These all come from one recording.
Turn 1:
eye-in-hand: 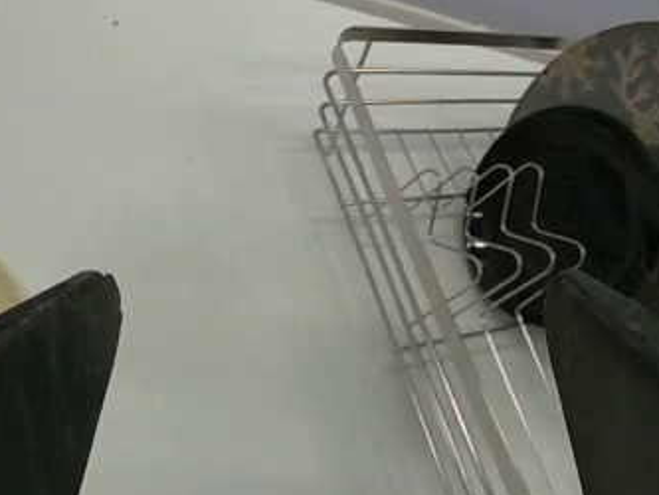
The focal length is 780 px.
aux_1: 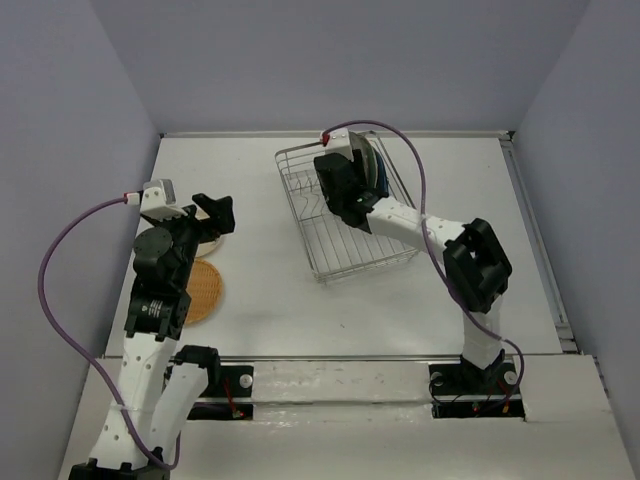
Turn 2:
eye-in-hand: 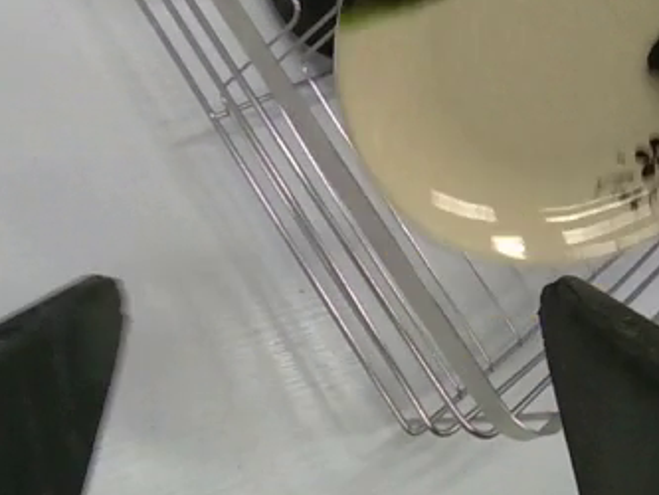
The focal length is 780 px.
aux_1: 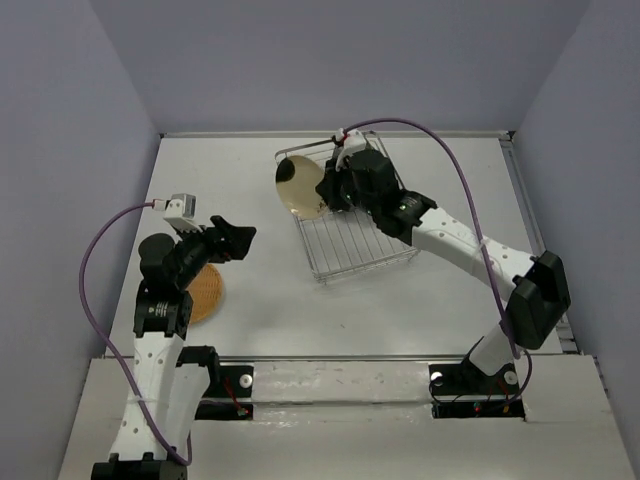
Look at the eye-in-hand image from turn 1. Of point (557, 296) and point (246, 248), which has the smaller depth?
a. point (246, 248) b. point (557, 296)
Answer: b.
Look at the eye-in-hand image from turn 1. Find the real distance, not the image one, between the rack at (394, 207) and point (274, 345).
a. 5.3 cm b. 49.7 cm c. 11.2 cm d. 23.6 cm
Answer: c.
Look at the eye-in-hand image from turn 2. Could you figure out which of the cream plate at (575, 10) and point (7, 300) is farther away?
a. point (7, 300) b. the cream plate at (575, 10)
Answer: a.
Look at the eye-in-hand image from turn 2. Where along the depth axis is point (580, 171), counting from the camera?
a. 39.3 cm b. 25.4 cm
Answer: b.
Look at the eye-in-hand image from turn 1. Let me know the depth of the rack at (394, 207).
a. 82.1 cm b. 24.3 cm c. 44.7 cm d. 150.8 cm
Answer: c.
